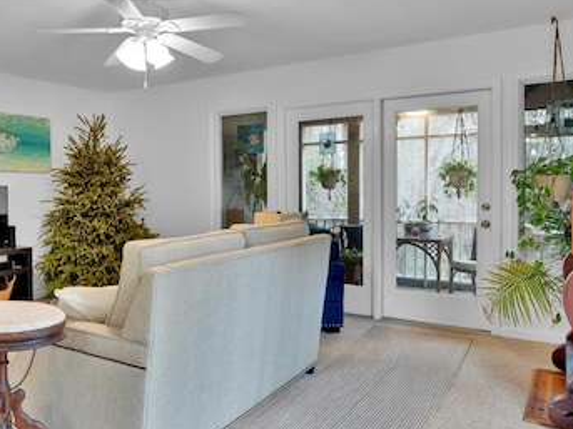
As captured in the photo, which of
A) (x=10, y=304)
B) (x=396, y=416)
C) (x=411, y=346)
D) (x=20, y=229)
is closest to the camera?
(x=10, y=304)

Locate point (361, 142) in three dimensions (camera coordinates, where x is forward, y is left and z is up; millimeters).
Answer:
(4911, -644, 646)

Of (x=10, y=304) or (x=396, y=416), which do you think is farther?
(x=396, y=416)

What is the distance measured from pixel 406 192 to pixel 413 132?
516mm

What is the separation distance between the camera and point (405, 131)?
4782 millimetres

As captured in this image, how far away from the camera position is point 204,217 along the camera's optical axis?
567 centimetres

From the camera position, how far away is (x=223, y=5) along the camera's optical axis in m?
3.33

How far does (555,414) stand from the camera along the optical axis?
9.18 feet

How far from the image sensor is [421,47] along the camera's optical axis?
461 cm

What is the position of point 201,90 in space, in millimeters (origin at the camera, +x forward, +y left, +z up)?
(5584, 922, 1327)

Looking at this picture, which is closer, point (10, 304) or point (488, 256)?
point (10, 304)

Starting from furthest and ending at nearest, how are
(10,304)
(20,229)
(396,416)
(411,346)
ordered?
(20,229)
(411,346)
(396,416)
(10,304)

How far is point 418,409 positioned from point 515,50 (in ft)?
9.28

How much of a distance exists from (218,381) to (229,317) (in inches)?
11.3

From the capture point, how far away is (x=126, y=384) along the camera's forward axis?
6.23 feet

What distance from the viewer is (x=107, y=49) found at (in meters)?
4.22

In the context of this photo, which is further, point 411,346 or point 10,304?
point 411,346

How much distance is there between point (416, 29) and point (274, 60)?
1316 millimetres

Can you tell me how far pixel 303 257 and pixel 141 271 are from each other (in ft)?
4.05

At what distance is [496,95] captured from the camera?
14.4ft

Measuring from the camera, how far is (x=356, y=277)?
16.5ft

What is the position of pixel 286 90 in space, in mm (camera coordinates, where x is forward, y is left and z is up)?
(5160, 19, 1194)

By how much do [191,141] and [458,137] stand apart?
8.68 ft
